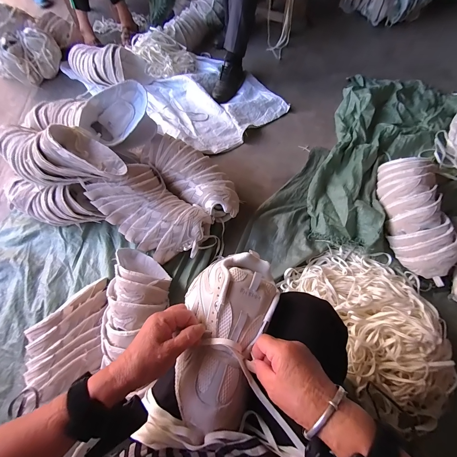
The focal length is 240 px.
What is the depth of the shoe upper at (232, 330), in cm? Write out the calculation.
Endpoints: (251, 251), (196, 429)
Actual size ≈ 27.6 cm
Apparent size = √((251 - 196)² + (429 - 251)²) = 186 px
Depth = focal length × actual size / apparent size = 240 × 27.6 / 186 = 35.6 cm
